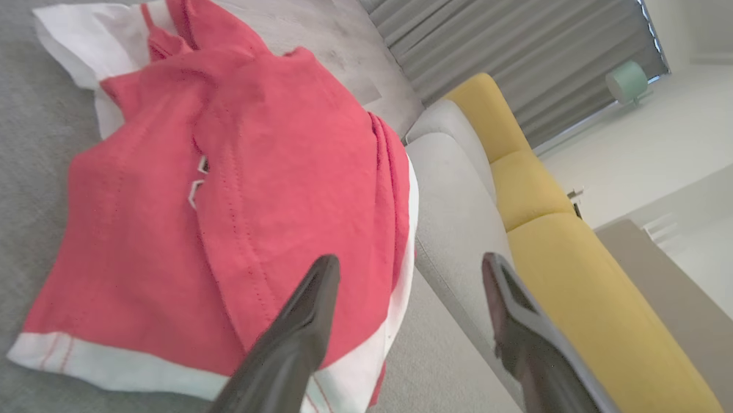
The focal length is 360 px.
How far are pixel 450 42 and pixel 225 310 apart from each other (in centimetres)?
354.2

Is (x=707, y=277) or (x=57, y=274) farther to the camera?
(x=707, y=277)

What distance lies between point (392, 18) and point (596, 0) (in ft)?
5.684

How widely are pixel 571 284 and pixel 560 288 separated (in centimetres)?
3.7

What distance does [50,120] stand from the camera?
0.173 metres

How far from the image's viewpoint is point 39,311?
12.7cm

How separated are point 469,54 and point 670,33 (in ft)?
5.549

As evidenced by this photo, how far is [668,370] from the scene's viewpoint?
26.41 inches

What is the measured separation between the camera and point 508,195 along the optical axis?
1.930 metres

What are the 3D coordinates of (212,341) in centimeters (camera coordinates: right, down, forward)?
(-5.9, 5.2, 14.0)

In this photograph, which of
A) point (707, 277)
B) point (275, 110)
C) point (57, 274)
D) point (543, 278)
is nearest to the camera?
point (57, 274)

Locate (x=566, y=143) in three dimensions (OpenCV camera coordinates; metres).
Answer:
(1.727, -0.550, 2.964)

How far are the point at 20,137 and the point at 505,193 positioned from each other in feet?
6.693

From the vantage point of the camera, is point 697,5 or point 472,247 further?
point 697,5

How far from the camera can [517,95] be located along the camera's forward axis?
10.705 ft

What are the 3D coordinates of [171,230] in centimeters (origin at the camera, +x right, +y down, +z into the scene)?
(-7.5, 1.0, 14.6)

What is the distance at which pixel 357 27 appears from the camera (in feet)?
8.835

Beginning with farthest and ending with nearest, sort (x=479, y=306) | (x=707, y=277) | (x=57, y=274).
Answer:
(x=707, y=277), (x=479, y=306), (x=57, y=274)

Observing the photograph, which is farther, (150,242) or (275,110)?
(275,110)

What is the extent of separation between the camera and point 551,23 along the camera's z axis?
301.2cm

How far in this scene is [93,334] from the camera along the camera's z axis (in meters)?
0.130

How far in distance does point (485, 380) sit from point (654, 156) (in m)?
2.218

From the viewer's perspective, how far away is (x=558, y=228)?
4.585ft
